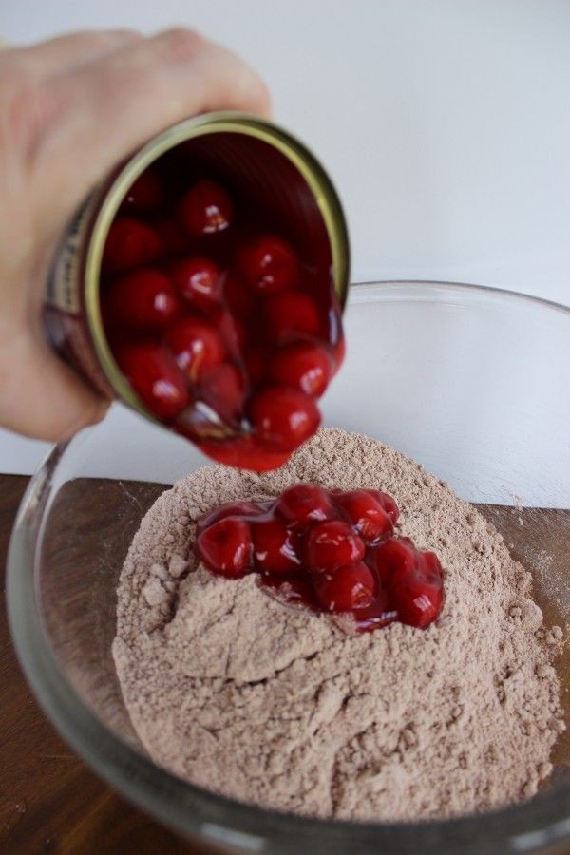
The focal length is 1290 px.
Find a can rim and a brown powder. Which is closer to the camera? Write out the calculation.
Can rim: at (161, 148), depth ≈ 34.3 cm
Brown powder: at (330, 680), depth ≈ 43.8 cm
Comparison: 34.3 < 43.8
Answer: can rim
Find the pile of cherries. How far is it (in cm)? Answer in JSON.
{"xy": [218, 318], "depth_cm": 37.0}
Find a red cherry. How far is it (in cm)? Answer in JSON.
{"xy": [154, 377], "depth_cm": 35.4}
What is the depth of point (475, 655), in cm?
46.9
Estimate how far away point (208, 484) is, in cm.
53.6
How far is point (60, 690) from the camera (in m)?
0.400
